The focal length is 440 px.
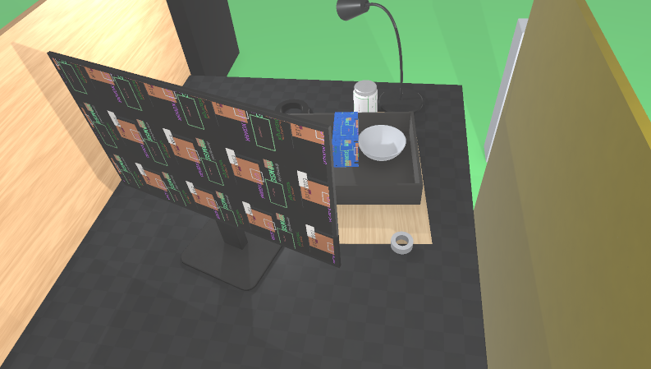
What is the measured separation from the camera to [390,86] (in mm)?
1523

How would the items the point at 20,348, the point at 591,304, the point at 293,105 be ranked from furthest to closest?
the point at 293,105
the point at 20,348
the point at 591,304

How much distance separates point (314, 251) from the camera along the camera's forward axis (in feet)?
2.956

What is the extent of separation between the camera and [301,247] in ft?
2.995

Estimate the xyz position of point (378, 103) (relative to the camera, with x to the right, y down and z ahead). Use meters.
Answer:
(0.178, -0.270, 1.445)

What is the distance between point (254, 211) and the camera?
0.898m

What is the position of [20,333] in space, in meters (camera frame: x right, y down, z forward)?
(-0.681, 0.332, 0.977)

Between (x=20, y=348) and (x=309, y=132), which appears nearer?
(x=309, y=132)

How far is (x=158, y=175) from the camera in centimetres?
98.4

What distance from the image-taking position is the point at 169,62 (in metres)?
1.509

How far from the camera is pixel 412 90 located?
1.468 m

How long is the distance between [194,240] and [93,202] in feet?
1.042

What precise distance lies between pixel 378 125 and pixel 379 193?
0.268 m

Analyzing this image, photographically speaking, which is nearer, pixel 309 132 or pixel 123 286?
pixel 309 132

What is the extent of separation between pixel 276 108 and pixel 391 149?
0.415 m

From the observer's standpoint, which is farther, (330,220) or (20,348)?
(20,348)

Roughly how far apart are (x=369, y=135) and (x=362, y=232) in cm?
34.2

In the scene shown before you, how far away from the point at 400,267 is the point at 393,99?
0.630 m

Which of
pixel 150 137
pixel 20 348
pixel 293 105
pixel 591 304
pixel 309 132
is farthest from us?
pixel 293 105

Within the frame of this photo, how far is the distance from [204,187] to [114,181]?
1.612ft

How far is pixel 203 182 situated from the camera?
91.1 cm

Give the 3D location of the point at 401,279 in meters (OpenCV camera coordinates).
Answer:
(0.175, 0.220, 1.009)

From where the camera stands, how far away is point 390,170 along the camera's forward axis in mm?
1243
